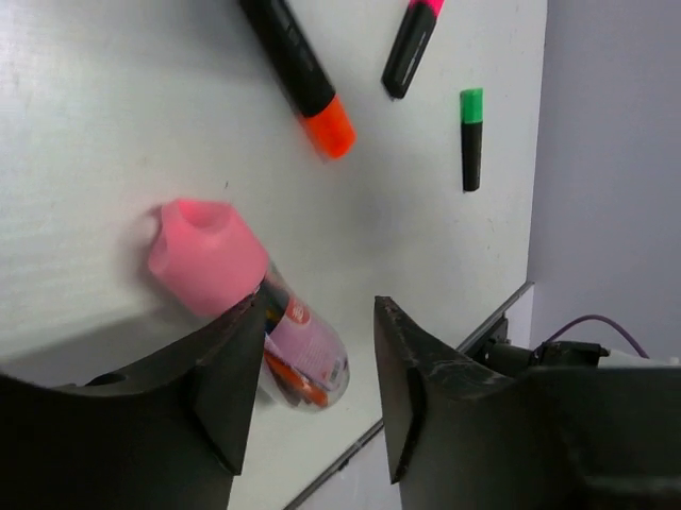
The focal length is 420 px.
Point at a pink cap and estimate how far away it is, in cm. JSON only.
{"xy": [209, 259], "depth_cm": 15.8}
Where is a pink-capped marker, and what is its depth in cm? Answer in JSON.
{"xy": [419, 20], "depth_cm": 30.9}
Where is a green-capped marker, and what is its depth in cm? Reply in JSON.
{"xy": [471, 98], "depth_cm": 41.6}
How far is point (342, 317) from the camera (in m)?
0.301
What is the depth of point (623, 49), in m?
0.638
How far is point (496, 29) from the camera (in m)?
0.478
